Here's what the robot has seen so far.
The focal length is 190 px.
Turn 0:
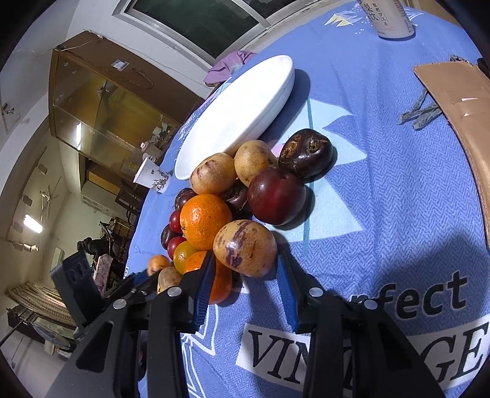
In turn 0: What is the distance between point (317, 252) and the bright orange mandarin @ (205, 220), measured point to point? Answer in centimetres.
about 8.1 centimetres
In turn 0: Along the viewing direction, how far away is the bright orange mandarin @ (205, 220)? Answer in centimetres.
about 13.7 centimetres
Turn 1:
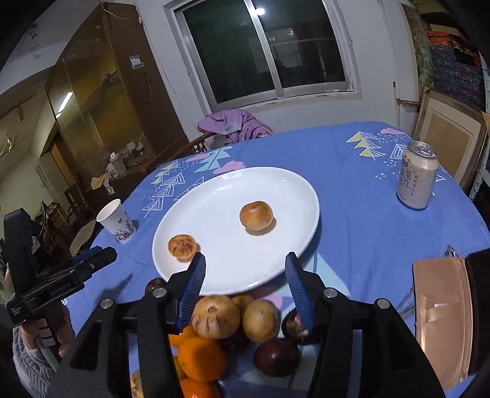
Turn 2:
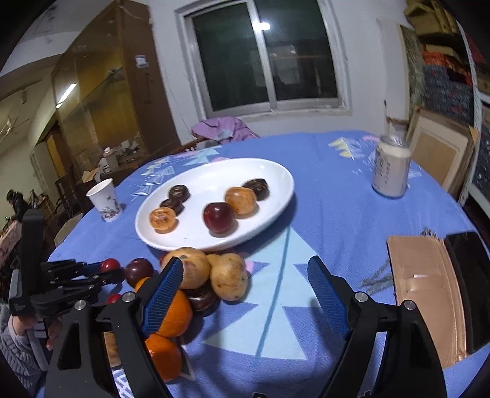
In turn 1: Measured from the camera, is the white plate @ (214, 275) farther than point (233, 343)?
yes
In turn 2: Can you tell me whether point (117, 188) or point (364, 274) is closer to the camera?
point (364, 274)
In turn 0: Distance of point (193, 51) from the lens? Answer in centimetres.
about 107.0 centimetres
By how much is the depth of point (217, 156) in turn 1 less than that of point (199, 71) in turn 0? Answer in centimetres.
61.9 centimetres
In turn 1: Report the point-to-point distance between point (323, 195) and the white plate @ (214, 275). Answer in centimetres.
about 21.0 centimetres
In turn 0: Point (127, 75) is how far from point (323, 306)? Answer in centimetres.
about 152.3 centimetres
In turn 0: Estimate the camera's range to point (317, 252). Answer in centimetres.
about 11.0 centimetres
